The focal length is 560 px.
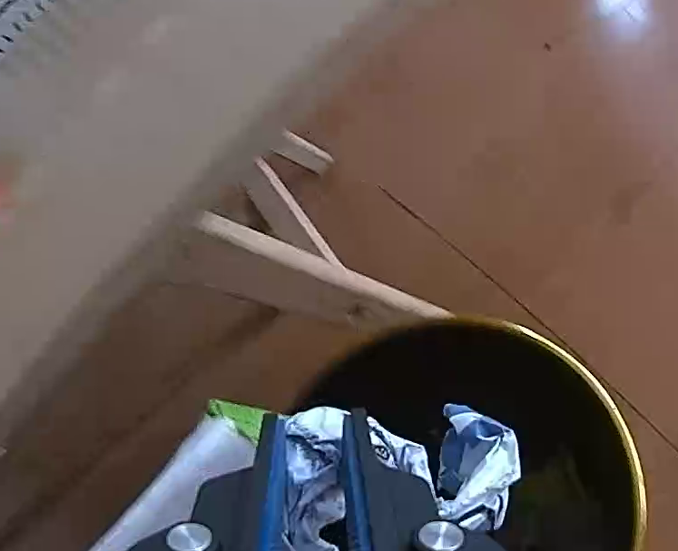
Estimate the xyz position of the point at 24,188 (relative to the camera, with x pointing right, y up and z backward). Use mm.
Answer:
(-194, 56, -305)

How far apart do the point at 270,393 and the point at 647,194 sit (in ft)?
1.752

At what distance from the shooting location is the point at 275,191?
1.610ft

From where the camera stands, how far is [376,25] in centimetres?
20.4

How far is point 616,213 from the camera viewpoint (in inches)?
23.15

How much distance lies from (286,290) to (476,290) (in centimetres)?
31.1

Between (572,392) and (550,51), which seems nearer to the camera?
(572,392)

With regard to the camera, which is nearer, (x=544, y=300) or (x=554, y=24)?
(x=544, y=300)

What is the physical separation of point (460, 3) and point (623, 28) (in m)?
0.295

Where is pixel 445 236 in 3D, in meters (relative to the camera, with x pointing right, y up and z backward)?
(0.133, 0.049, -0.692)

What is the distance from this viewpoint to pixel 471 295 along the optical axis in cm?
64.2

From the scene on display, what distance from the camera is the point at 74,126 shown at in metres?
0.300

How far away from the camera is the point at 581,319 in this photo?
1.843ft

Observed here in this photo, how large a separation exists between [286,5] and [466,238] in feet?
1.592

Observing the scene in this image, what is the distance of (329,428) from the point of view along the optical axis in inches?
4.92

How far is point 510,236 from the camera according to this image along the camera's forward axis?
0.647m

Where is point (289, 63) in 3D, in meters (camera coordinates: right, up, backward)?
(-0.018, 0.083, -0.206)

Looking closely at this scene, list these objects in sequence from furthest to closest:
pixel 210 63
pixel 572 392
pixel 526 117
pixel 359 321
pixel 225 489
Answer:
pixel 526 117
pixel 359 321
pixel 572 392
pixel 210 63
pixel 225 489

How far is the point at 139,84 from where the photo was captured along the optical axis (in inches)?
10.79

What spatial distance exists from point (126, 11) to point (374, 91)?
568mm

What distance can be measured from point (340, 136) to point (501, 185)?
0.288 m

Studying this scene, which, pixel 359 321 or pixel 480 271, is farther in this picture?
pixel 480 271

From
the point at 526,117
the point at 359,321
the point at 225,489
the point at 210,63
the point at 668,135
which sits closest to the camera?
the point at 225,489
